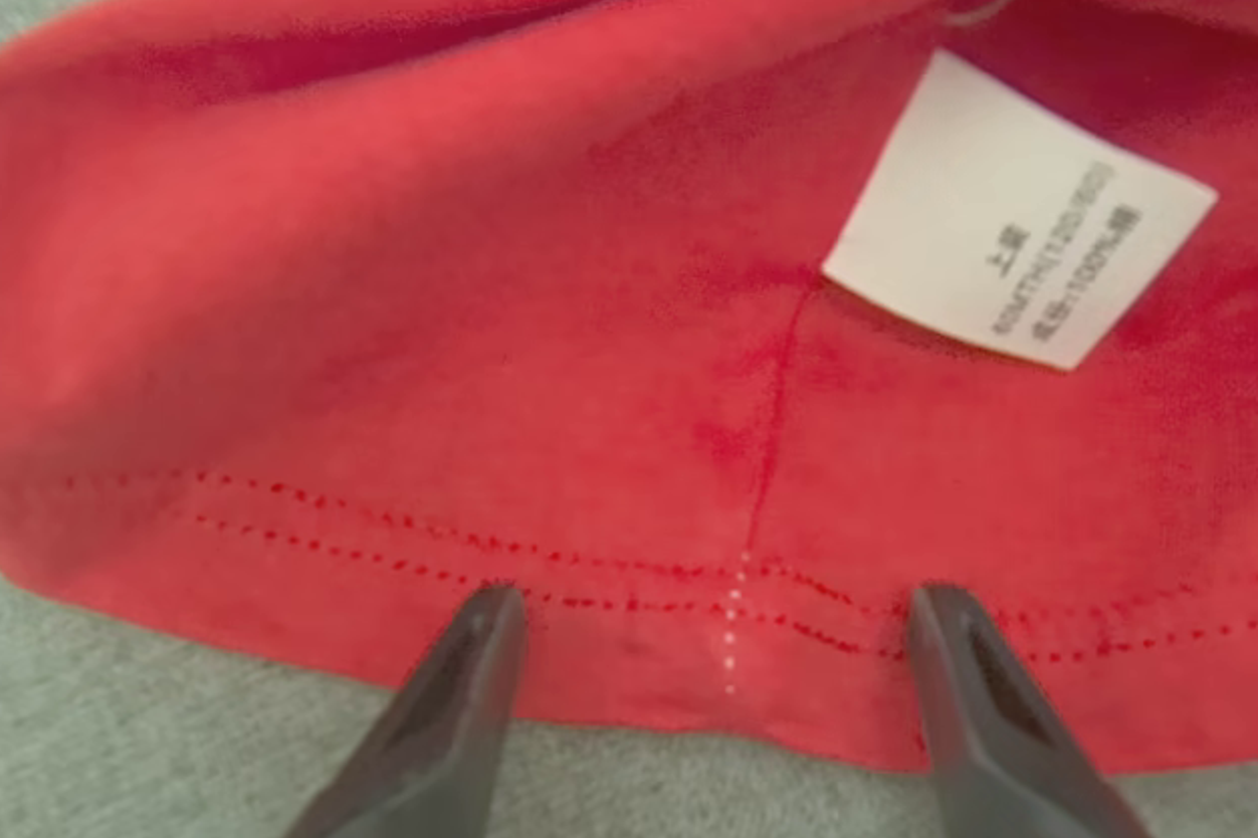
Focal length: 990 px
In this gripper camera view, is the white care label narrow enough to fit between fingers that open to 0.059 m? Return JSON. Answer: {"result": true}
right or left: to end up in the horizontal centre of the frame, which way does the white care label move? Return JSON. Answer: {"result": "left"}
